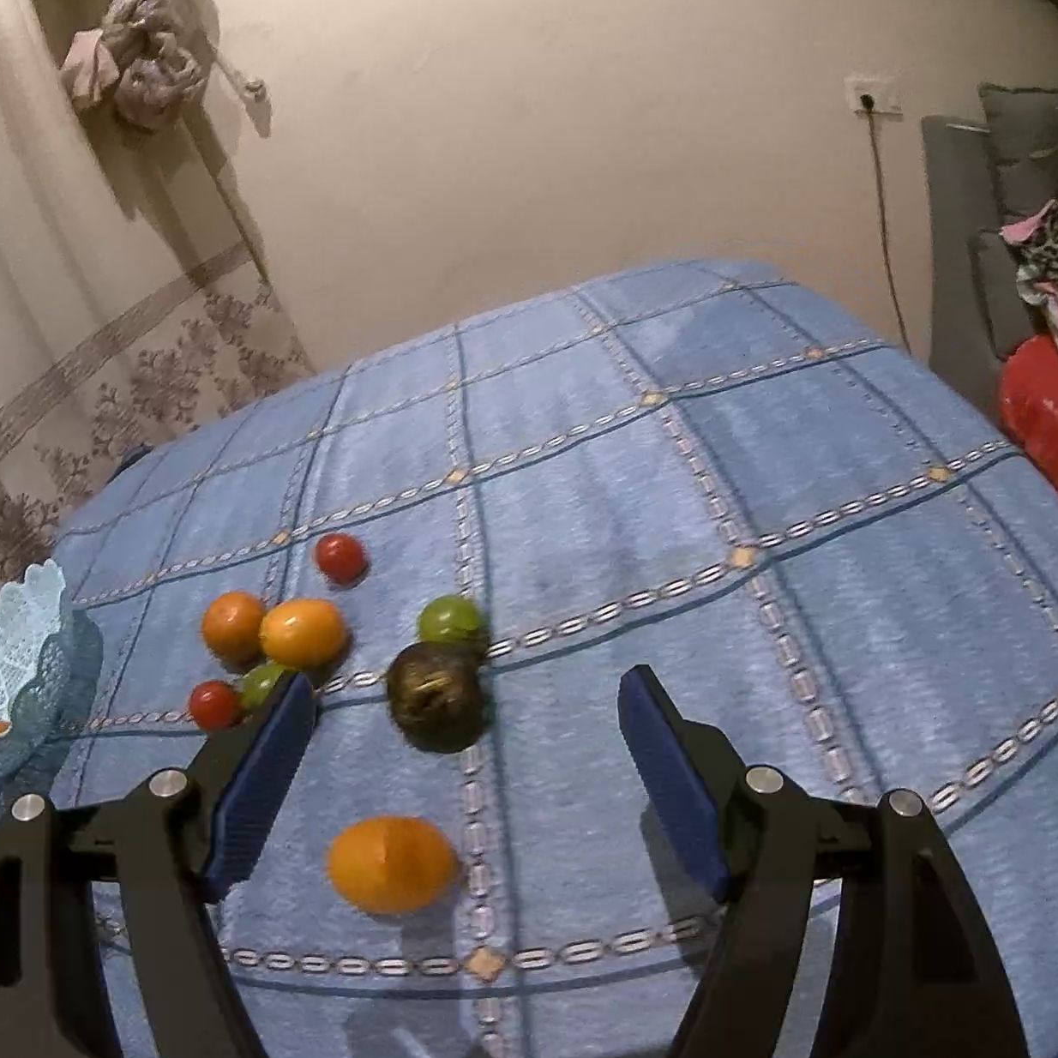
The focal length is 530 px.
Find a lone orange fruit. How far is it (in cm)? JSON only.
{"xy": [392, 864], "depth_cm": 14.0}
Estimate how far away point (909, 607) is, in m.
0.149
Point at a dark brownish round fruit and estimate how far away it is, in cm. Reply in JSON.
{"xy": [439, 697], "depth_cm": 18.6}
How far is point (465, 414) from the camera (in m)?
0.369
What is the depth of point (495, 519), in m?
0.283
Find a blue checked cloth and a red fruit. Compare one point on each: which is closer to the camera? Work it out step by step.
Blue checked cloth: pixel (643, 504), depth ≈ 24.7 cm
Red fruit: pixel (340, 558), depth ≈ 27.7 cm
Comparison: 24.7 < 27.7
Answer: blue checked cloth
